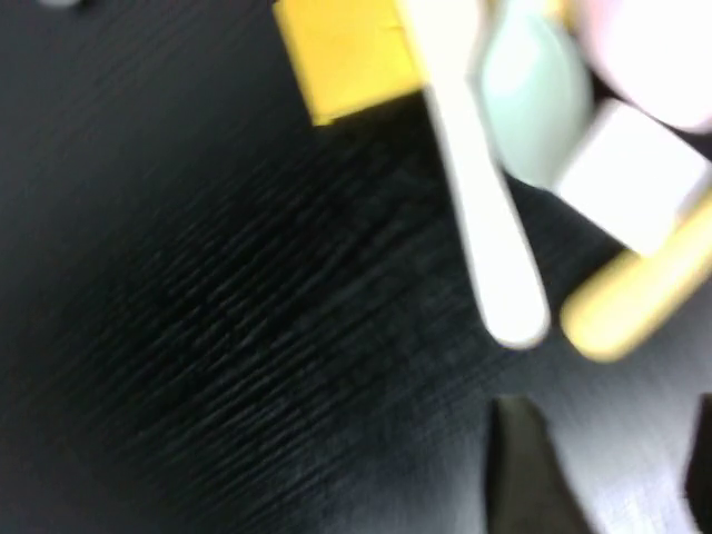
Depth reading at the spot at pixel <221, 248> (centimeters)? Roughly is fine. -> 25 cm
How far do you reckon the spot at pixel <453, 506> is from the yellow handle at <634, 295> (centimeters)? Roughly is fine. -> 11 cm
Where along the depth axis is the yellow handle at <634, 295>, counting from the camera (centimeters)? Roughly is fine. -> 24 cm
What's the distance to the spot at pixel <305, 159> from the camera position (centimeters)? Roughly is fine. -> 25 cm
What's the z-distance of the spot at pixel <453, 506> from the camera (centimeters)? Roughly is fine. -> 26 cm
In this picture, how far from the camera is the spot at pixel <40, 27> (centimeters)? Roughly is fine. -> 25 cm
